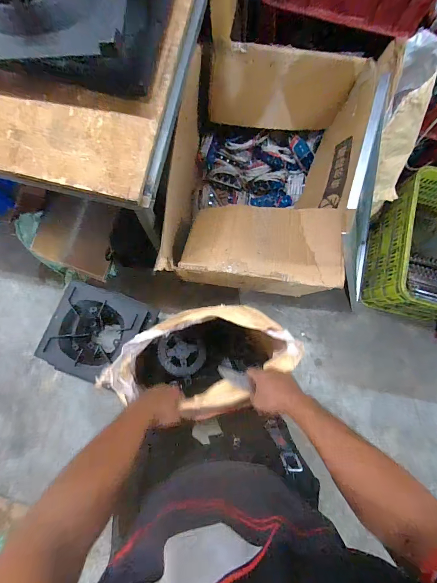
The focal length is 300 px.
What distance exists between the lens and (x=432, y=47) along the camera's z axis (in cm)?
73.0

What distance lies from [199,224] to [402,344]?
1.05 metres

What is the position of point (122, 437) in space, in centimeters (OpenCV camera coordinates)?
(-14.3, 21.7, 45.3)

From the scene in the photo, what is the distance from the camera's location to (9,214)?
1.11 meters

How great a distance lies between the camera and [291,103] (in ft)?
2.91

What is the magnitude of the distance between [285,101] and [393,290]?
0.75 m

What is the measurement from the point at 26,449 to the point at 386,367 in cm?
149.9

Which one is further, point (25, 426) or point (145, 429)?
point (25, 426)

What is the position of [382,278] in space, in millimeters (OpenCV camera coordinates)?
(663, -52, 1234)

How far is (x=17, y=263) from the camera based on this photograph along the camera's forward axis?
4.249ft

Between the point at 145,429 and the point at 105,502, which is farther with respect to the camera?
the point at 145,429

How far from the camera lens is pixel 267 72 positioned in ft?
2.69

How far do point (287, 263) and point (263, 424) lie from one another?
383 millimetres

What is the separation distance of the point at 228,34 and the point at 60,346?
1.05m

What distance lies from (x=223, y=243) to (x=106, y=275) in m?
0.51

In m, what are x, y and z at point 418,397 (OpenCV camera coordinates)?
(0.846, 0.447, 1.287)

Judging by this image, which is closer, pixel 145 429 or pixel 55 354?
pixel 145 429

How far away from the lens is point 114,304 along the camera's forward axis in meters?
1.08

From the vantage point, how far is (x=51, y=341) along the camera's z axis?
3.480 feet

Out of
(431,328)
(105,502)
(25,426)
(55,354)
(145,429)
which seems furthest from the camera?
(431,328)

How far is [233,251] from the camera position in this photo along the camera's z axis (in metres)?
0.75

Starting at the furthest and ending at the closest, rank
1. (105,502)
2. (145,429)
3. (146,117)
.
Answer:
(146,117), (145,429), (105,502)

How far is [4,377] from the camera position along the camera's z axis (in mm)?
1216
